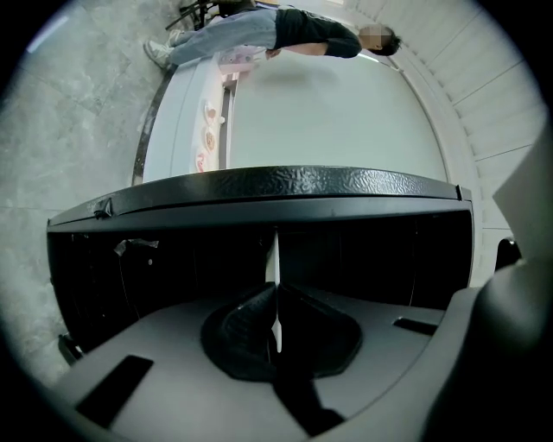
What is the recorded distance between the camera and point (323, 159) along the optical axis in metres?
0.777

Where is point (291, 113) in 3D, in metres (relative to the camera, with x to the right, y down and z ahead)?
(0.110, -0.754, 0.776)

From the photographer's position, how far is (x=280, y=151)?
77.4 cm

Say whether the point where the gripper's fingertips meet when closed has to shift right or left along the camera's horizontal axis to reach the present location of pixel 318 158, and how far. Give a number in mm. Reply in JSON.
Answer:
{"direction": "right", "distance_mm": 265}

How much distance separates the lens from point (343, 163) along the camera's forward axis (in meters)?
0.780

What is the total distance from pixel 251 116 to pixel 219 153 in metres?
0.352

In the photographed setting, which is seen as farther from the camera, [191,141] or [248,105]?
[248,105]

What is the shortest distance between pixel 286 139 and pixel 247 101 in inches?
17.86

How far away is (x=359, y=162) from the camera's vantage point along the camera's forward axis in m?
0.784

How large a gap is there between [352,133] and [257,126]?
694 mm

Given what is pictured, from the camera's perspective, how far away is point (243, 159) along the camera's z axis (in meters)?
0.775

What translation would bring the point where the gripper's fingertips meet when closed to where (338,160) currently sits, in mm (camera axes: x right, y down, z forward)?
(408, -448, 670)

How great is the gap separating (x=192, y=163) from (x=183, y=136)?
0.176m

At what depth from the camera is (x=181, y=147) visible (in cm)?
53.7

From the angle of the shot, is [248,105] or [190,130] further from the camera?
[248,105]

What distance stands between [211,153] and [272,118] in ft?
1.574

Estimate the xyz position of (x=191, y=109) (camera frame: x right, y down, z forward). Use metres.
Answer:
(-0.478, -0.621, 0.523)

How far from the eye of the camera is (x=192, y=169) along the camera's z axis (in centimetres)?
55.8

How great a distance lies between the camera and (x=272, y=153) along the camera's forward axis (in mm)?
774

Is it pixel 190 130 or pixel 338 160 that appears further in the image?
pixel 338 160

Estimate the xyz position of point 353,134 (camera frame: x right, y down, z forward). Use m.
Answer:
(0.585, -0.640, 0.793)

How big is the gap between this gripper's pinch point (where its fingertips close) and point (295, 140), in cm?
88.6

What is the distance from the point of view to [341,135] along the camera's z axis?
78.8 centimetres

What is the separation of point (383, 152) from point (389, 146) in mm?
126
